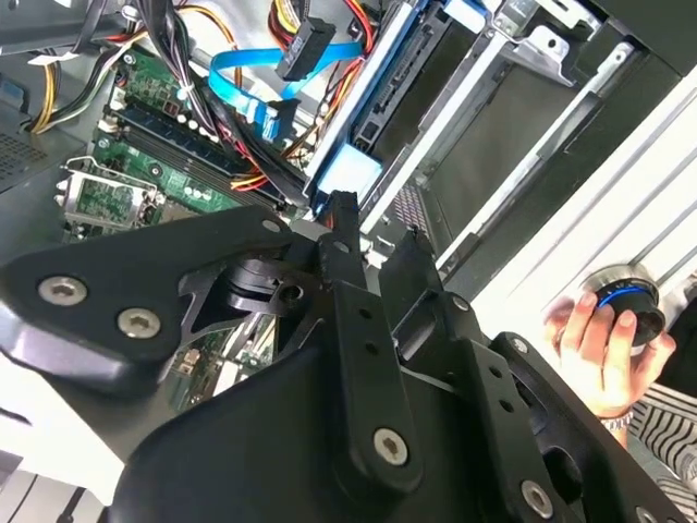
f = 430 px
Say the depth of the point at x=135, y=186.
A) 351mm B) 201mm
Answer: A
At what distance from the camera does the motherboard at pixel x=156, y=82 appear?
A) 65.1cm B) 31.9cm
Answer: B
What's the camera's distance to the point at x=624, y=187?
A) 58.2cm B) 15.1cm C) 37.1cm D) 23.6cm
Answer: C
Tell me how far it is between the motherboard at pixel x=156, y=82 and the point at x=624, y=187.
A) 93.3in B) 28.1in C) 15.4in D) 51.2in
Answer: C
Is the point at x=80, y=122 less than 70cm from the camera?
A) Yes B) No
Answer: A
